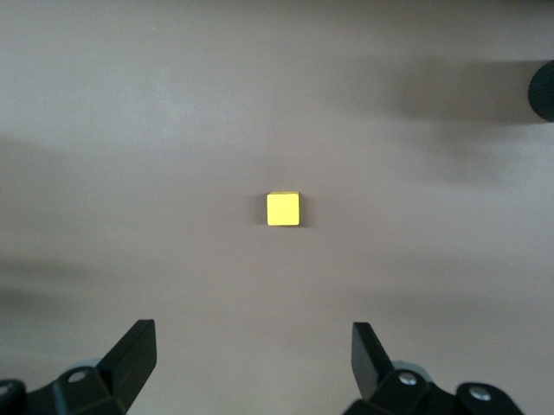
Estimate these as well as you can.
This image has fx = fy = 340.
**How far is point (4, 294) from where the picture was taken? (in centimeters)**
64.6 cm

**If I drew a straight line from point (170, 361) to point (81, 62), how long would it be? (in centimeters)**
56.8 cm

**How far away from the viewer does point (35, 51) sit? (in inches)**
22.7 in

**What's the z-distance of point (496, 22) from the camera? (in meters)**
0.518 m

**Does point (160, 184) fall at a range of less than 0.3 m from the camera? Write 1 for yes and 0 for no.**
0

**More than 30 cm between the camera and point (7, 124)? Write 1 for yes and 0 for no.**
1

